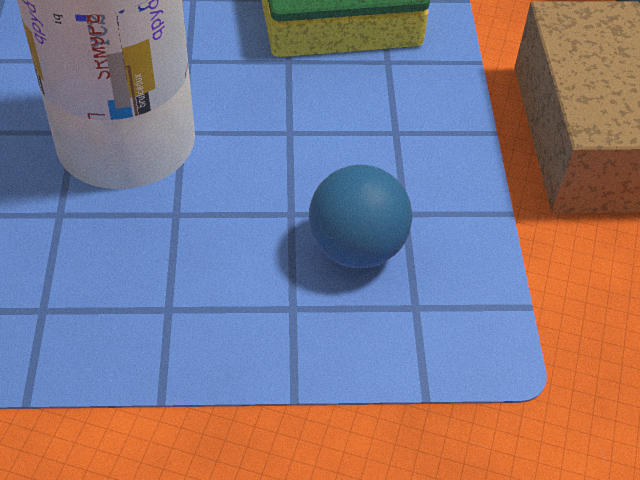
In camera coordinates, the ball at <360, 216> has a depth of 35.1 centimetres.
The z-distance from the camera to the box at <584, 102> is 38.8 centimetres.
Seen from the camera, pixel <446, 56> lies further off than pixel <85, 21> by about 12.8 centimetres.
The distance from the camera to pixel <30, 118> comes out to 42.6 centimetres.
Measured point to point, the ball at <360, 216> and pixel <512, 238> are 7.6 centimetres apart.
The depth at pixel <512, 238> is 39.2 centimetres.
The depth at pixel <627, 46> is 41.0 centimetres.
The camera sees pixel <175, 34> at a depth of 36.2 centimetres.
